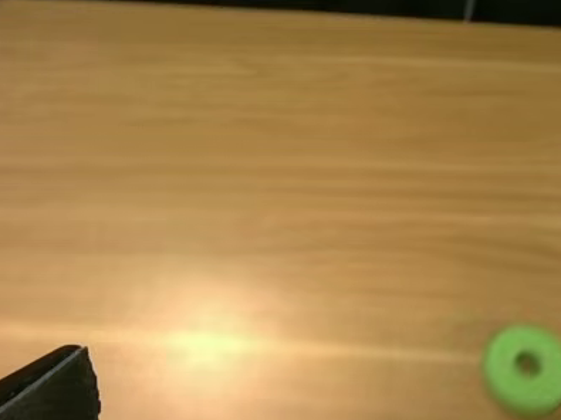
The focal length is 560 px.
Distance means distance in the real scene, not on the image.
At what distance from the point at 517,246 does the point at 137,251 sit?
273 millimetres

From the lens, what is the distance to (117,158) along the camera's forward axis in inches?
18.26

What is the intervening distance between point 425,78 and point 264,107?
149 millimetres

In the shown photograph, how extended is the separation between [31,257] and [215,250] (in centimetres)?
12.8

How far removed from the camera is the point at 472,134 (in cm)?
45.2

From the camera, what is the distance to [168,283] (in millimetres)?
393

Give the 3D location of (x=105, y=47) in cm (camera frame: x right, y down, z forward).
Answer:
(-16.4, -15.5, 54.6)

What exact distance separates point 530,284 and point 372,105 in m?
0.203

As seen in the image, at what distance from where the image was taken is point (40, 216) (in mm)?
436

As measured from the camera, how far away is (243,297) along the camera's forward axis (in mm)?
383

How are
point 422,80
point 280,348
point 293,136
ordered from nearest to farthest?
point 280,348 → point 293,136 → point 422,80

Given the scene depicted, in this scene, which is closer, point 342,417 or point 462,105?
point 342,417

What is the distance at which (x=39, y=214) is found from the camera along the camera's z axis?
436 mm

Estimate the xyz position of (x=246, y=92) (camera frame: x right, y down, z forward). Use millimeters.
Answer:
(-29, -104, 498)

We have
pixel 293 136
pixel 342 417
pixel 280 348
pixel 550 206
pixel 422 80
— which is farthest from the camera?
pixel 422 80

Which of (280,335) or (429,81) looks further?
(429,81)

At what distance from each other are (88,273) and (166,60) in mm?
224

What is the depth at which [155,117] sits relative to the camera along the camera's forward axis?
488 millimetres

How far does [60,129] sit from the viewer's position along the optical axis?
19.14 inches

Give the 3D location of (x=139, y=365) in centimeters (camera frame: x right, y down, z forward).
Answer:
(-8.6, 9.6, 36.1)

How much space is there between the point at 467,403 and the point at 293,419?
105 millimetres

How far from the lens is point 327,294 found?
14.91 inches

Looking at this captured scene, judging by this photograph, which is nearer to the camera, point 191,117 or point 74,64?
point 191,117
